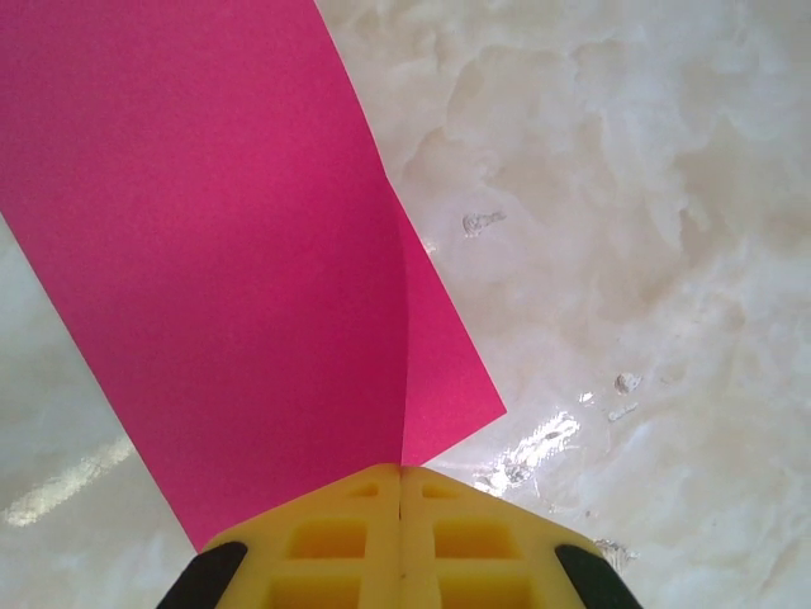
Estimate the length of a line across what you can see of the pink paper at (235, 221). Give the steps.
Actual size ≈ 9.7 cm
Edges: (55, 306), (376, 155)
Apparent size = √((376 − 55)² + (306 − 155)²) = 355 px
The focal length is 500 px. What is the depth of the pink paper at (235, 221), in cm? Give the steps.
Distance = focal length × actual size ÷ apparent size = 500 × 9.7 ÷ 355 = 13.7 cm
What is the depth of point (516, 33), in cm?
15.7
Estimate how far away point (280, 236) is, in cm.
14.2
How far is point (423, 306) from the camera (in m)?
0.150
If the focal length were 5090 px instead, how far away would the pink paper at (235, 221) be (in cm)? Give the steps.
Distance = focal length × actual size ÷ apparent size = 5090 × 9.7 ÷ 355 = 139.1 cm
